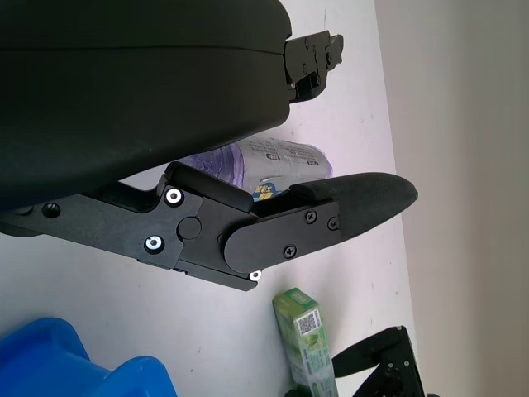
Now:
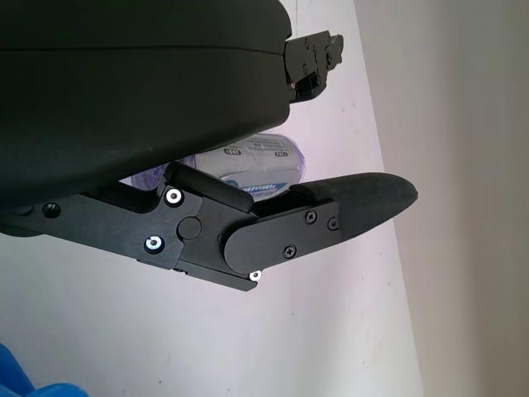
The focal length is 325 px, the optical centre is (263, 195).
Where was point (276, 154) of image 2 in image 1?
[308, 162]
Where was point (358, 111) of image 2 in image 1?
[376, 123]
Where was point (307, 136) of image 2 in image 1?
[329, 145]
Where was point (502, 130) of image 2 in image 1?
[515, 149]
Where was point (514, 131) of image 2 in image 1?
[527, 150]
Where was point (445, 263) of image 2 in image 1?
[451, 276]
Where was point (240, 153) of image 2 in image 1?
[279, 159]
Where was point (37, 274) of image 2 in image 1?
[93, 261]
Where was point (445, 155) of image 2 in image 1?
[457, 171]
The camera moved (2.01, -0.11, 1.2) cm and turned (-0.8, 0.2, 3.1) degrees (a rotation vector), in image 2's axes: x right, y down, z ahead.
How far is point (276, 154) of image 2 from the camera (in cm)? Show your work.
Same point in image 1: (308, 162)
Lens distortion: small
Without the rotation = (308, 162) rotated by (0.8, -0.2, -3.1) degrees = (305, 155)
Shift in x = 305 - 276 = 29 px
Pixels from centre = 305 - 263 = 42 px
Depth = (focal length * move right - pixels from centre * move ahead) / shift = (325 * 2.01 - 42 * 1.2) / 29 = (653.25 - 50.4) / 29 = 602.85 / 29 = 20.8 cm
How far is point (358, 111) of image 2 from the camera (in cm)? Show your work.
Same point in image 1: (376, 123)
Lens distortion: small
Without the rotation = (376, 123) rotated by (0.8, -0.2, -3.1) degrees = (371, 112)
Shift in x = 371 - 358 = 13 px
Pixels from centre = 371 - 263 = 108 px
Depth = (focal length * move right - pixels from centre * move ahead) / shift = (325 * 2.01 - 108 * 1.2) / 13 = (653.25 - 129.6) / 13 = 523.65 / 13 = 40.3 cm
